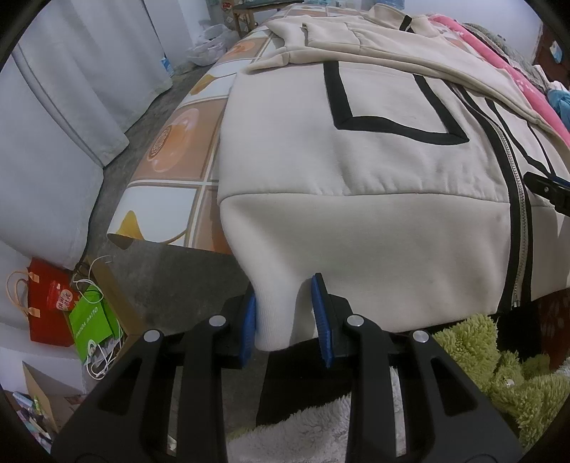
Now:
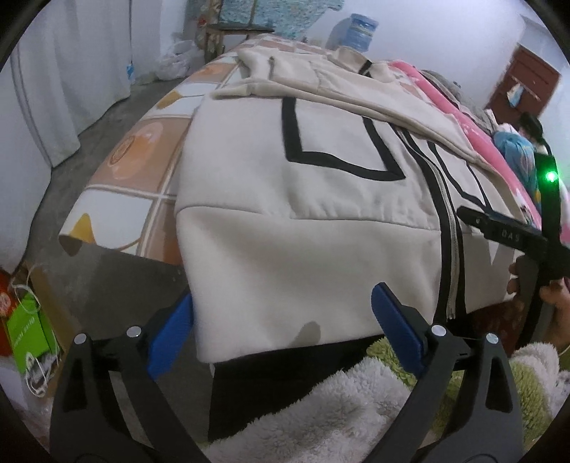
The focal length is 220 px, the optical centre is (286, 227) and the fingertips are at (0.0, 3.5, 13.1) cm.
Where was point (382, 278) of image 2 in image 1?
[445, 260]
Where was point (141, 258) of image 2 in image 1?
[190, 249]
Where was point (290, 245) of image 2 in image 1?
[345, 227]
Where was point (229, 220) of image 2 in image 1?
[277, 204]
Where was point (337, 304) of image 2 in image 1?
[397, 291]
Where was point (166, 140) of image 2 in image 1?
[204, 124]
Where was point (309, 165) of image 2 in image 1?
[360, 132]
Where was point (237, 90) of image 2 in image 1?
[272, 62]
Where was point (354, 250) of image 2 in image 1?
[415, 229]
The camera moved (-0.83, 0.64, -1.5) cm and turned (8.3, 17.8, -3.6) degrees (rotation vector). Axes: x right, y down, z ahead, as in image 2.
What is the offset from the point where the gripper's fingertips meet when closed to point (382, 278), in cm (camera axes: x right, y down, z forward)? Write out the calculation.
Match in image 1: (445, 260)
Lens distortion: too large to triangulate
Depth by eye ≈ 14.3 cm
Right of the camera ≈ 6.9 cm
Down from the camera ≈ 3.7 cm
From the fingertips = (right, down, depth) − fingertips = (6.9, 3.7, 14.3) − (0.0, 3.5, 13.1) = (6.9, 0.2, 1.2) cm
Is that point where the fingertips would close? no
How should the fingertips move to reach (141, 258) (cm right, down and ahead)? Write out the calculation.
Match in image 1: (190, 249)
Lens distortion: too large to triangulate
Depth by eye ≈ 11.9 cm
Right of the camera ≈ -9.5 cm
Down from the camera ≈ 2.1 cm
From the fingertips = (right, down, depth) − fingertips = (-9.5, 2.1, 11.9) − (0.0, 3.5, 13.1) = (-9.5, -1.4, -1.2) cm
Is that point where the fingertips would close? no
